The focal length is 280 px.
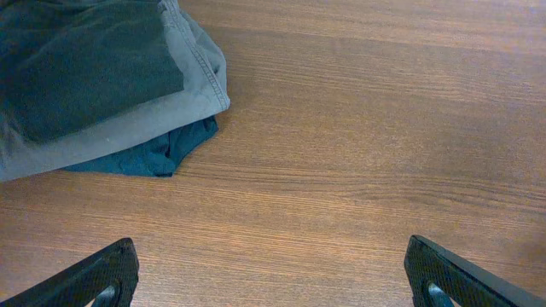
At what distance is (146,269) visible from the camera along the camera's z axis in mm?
324

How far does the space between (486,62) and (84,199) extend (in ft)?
2.102

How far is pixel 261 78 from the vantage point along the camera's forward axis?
432 millimetres

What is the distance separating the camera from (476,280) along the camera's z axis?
0.064 meters

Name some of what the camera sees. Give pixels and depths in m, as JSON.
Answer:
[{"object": "grey cotton garment", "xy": [128, 118], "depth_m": 0.314}]

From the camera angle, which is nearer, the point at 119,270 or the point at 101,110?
the point at 119,270

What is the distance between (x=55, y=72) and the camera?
29.2 centimetres

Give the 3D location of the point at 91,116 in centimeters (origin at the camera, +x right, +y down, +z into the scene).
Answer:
(-19.7, -4.1, 29.7)

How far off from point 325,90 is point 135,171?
29.0 cm

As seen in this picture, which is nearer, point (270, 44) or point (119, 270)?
point (119, 270)

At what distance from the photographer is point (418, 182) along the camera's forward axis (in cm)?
37.3

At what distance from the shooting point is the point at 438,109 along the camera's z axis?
41.8 centimetres

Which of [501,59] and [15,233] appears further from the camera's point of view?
[501,59]

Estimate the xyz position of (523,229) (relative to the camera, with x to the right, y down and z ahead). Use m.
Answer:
(0.321, 0.098, 0.352)

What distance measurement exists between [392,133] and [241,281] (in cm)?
28.6

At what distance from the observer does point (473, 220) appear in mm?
355

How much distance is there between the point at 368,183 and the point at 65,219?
1.286ft

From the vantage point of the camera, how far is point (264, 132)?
1.300ft
